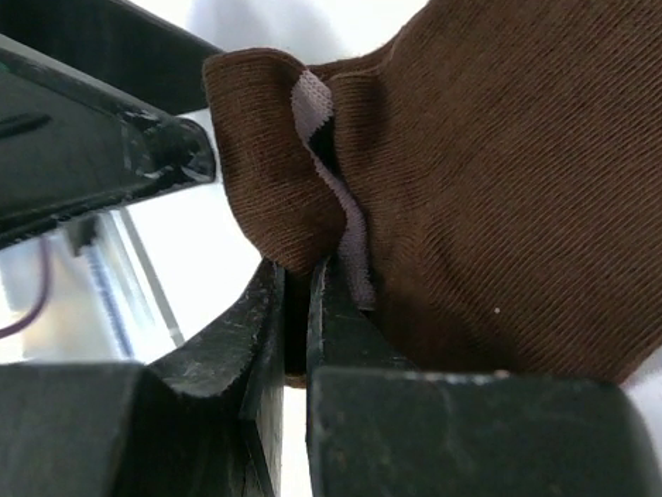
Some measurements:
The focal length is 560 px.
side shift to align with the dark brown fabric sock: right: 4.5 cm
